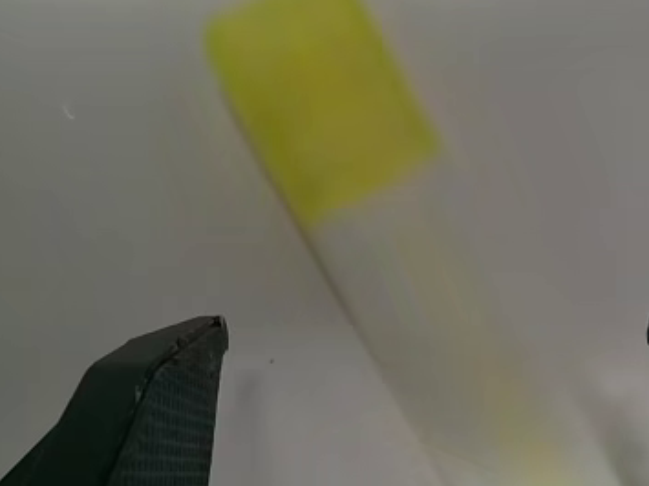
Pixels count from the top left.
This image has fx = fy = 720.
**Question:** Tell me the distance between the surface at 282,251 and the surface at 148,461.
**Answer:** Around 5.4 centimetres.

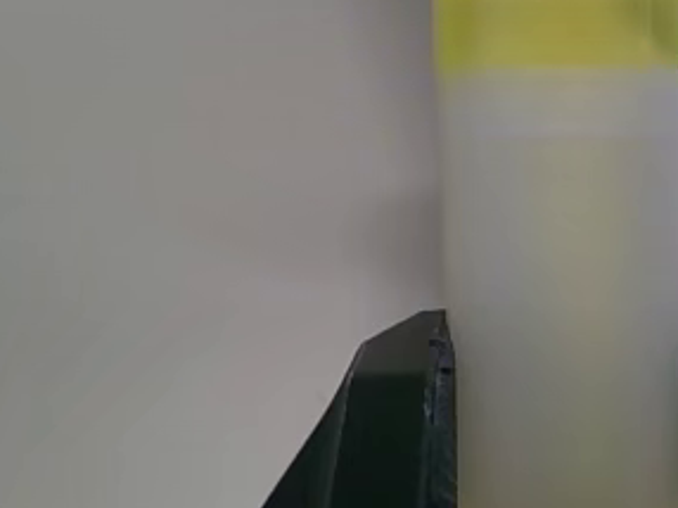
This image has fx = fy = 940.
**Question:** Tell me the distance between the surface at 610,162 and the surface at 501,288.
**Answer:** Around 1.5 centimetres.

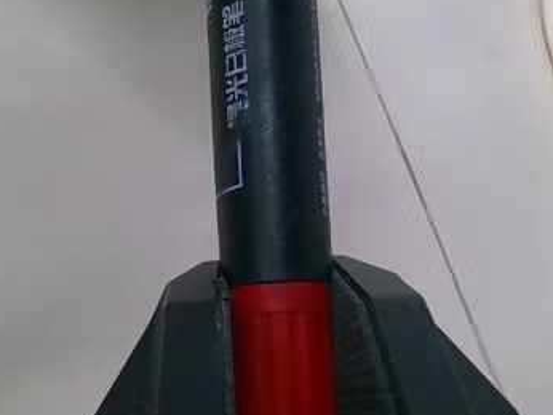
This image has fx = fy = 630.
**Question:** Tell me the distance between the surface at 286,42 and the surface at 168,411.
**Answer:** Around 5.6 centimetres.

